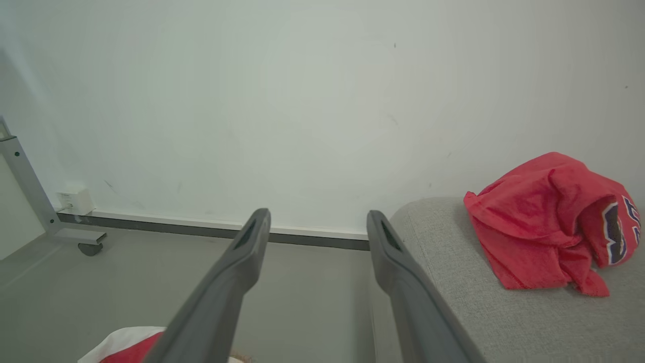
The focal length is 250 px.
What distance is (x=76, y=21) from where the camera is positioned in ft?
1.862

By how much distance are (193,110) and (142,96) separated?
5.67 inches

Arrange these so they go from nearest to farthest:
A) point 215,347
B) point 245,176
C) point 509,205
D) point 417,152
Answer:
point 215,347 → point 509,205 → point 417,152 → point 245,176

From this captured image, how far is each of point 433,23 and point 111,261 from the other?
1070 millimetres

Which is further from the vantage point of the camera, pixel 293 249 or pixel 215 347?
pixel 293 249

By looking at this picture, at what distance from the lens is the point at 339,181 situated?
70.5 centimetres

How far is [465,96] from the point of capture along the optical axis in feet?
1.850

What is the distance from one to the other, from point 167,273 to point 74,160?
1.617ft

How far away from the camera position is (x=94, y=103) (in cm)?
66.7

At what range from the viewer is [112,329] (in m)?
0.548

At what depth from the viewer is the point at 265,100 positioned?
0.620 m

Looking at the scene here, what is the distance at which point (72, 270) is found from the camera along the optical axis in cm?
69.7

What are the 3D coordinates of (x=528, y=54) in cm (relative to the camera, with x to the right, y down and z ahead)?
(44.7, -31.7, 50.8)

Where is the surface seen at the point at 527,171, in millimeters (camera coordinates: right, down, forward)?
(266, -39, 310)

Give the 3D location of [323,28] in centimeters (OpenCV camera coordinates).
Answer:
(0.4, -37.8, 53.2)

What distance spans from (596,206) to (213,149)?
2.479 ft

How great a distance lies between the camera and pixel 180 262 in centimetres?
74.6

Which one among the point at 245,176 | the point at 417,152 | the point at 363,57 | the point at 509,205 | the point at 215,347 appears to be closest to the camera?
the point at 215,347

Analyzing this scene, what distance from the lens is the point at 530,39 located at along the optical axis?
494mm

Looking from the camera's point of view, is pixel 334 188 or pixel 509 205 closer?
pixel 509 205

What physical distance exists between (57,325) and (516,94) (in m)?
1.208

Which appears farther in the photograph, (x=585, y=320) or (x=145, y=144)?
(x=145, y=144)

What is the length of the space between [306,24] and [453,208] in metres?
0.487
